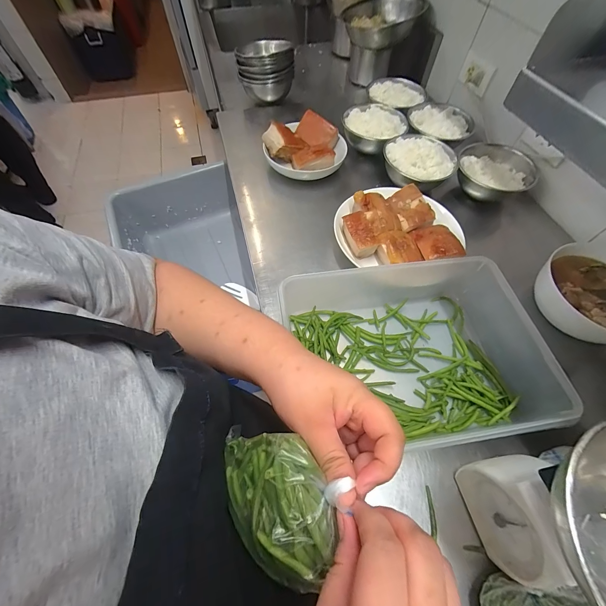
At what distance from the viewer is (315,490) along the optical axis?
18.4 cm

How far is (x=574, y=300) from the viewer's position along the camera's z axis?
482 mm

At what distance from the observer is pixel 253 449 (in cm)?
20.5

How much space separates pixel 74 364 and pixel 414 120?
86.3cm

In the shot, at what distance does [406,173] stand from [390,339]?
38.0 cm

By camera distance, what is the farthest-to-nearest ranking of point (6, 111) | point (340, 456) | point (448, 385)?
point (6, 111) → point (448, 385) → point (340, 456)

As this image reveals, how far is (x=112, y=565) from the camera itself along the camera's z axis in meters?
0.138

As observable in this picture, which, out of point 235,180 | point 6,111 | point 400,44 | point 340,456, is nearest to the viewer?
point 340,456

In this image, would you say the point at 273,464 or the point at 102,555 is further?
the point at 273,464

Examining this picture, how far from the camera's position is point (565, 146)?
0.999 feet

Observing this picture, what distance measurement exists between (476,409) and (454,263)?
0.758 ft

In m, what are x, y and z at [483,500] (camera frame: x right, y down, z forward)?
(0.221, 0.241, 0.346)

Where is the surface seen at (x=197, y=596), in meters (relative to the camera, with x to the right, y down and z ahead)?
(-0.054, 0.150, 0.145)

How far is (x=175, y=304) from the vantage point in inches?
11.87

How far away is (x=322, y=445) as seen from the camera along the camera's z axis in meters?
0.197

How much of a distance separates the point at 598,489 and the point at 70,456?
1.359ft

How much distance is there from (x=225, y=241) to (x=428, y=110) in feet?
2.357

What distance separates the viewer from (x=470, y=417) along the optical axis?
43.0cm

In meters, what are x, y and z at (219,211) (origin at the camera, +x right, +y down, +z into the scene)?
(-0.289, -0.316, 0.977)

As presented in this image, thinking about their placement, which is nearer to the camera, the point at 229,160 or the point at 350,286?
the point at 350,286

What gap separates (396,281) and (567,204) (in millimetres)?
453

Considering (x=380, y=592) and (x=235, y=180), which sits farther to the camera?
(x=235, y=180)

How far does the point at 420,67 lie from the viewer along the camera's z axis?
943mm
